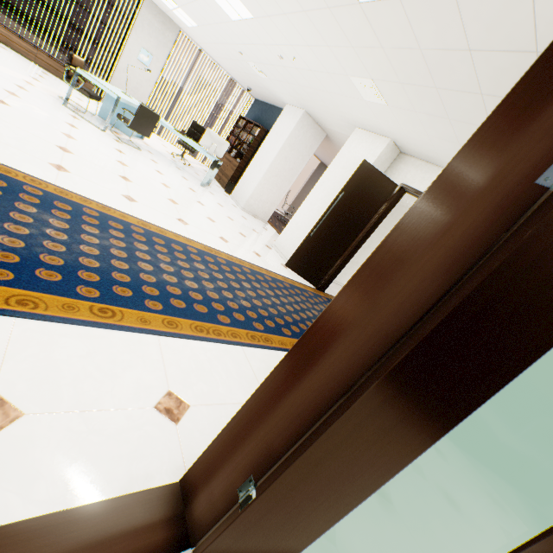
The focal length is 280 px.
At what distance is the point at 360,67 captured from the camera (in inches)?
139

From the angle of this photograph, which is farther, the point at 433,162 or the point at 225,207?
the point at 225,207

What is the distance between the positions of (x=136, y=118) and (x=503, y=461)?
8.03 meters

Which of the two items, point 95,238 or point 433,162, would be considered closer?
point 95,238

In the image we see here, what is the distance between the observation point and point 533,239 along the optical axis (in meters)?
0.62

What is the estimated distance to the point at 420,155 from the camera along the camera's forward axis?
4.75 metres

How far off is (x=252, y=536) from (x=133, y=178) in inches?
185

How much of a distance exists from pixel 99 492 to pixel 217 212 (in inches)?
207

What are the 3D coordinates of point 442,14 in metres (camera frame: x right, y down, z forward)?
(1.27, -2.00, 2.11)

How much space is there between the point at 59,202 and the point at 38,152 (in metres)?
1.15

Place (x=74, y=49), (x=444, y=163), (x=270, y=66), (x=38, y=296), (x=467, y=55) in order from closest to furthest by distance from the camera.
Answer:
(x=38, y=296) → (x=467, y=55) → (x=444, y=163) → (x=270, y=66) → (x=74, y=49)

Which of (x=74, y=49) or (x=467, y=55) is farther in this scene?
(x=74, y=49)

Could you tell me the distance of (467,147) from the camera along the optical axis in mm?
778

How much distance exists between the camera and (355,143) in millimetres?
5512

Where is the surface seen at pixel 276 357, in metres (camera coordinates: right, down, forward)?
(0.00, 0.77, 2.63)

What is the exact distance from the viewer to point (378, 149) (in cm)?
507

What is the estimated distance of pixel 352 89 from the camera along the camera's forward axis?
4230 mm

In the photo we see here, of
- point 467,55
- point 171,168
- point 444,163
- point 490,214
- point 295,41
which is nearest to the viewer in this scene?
point 490,214

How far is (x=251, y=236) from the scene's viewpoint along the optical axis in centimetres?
596

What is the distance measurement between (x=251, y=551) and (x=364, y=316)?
100 centimetres

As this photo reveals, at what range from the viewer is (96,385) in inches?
54.8

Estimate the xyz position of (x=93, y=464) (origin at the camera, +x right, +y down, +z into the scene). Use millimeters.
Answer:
(-746, 767, 1129)

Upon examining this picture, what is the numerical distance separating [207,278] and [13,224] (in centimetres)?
162
